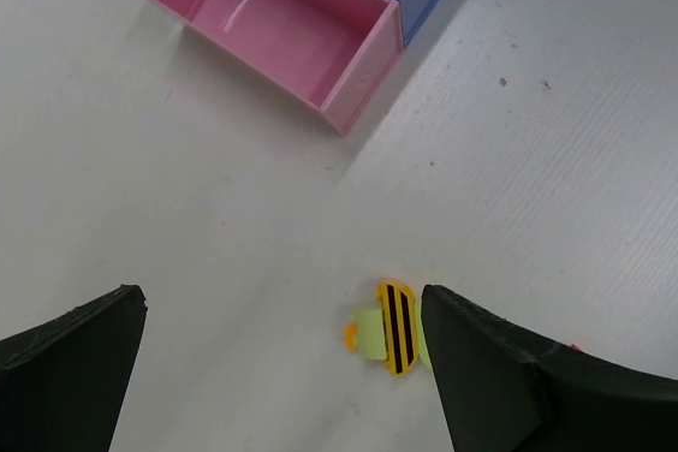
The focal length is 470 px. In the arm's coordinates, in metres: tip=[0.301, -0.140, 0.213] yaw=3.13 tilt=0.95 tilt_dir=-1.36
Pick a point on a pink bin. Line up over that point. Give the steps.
Pink bin: pixel (302, 22)
Spot straight below the gripper: (369, 273)
Offset right in the image ≈ -0.046 m
Offset up in the image ≈ 0.187 m
Image right, in the arm's axes = (cos(yaw), sin(yaw)) = (cos(3.13), sin(3.13)) = (-1.000, 0.012)
Image up, in the arm's axes = (-sin(yaw), cos(yaw)) = (-0.012, -1.000)
Move = offset right × image right + offset up × image up = -0.046 × (-1.000, 0.012) + 0.187 × (-0.012, -1.000) = (0.044, -0.188) m
Goal = tip + move = (0.301, -0.140) + (0.044, -0.188) = (0.345, -0.328) m
Length of the move = √(0.044² + (-0.188)²) = 0.193 m
Lined up before the move (within 0.02 m)? 0.193 ≥ 0.02, so no
